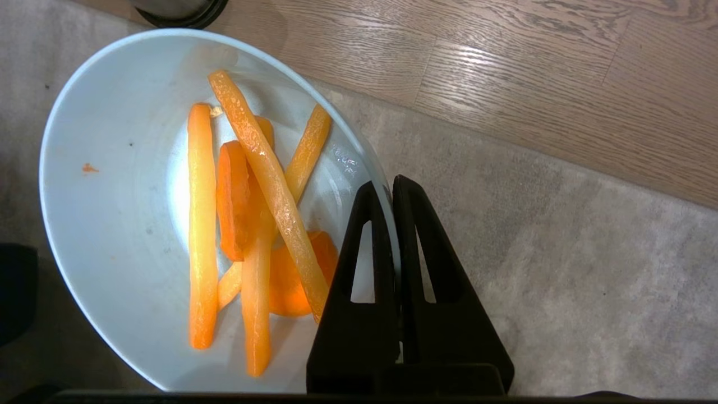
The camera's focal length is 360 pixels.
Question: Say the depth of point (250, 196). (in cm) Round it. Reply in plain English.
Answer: The camera is 12 cm from point (250, 196).

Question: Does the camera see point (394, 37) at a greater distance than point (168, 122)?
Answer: Yes

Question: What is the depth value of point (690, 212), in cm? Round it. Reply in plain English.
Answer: I'd estimate 65 cm.

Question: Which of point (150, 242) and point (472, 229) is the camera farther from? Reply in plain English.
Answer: Probably point (472, 229).

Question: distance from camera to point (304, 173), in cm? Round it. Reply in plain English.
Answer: About 14 cm.

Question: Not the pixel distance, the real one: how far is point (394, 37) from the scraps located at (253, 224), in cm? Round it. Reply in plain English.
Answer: Roughly 65 cm.

